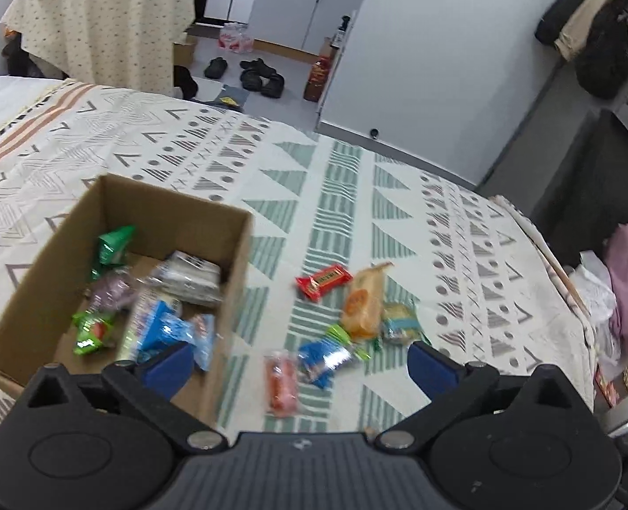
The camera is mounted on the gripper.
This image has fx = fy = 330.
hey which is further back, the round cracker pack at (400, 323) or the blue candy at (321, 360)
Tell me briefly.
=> Looks like the round cracker pack.
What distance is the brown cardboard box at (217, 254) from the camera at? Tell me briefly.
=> The brown cardboard box at (217, 254) sits about 11.6 in away.
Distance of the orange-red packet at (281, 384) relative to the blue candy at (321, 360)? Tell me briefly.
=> Just about 1.7 in.
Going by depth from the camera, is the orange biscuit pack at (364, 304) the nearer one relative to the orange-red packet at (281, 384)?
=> No
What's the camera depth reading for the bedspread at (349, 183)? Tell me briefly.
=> Its depth is about 19.9 in.
